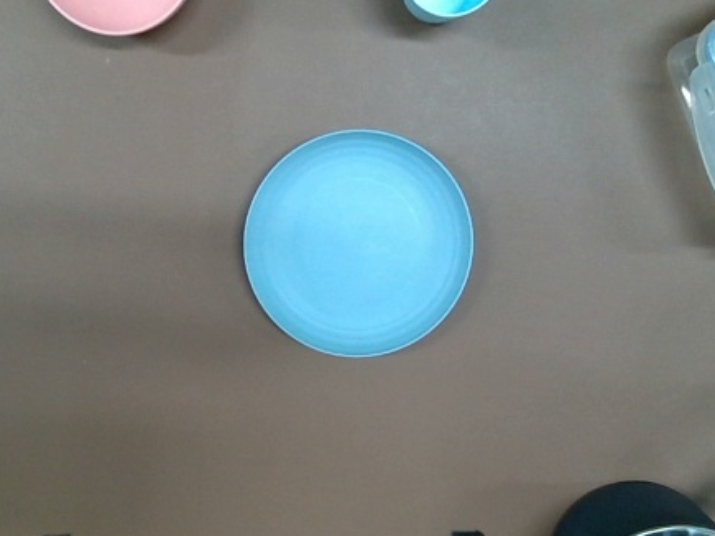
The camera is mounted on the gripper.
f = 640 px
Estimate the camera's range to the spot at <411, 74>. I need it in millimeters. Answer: About 558 millimeters.
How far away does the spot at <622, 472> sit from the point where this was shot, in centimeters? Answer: Close to 62.4 centimeters.
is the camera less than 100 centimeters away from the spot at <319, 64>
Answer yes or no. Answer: yes
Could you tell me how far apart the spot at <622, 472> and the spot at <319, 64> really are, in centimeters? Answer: It comes to 47.7 centimeters.
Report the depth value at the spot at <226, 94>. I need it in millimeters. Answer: Roughly 556 millimeters from the viewpoint.
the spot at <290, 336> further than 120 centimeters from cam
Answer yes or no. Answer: no
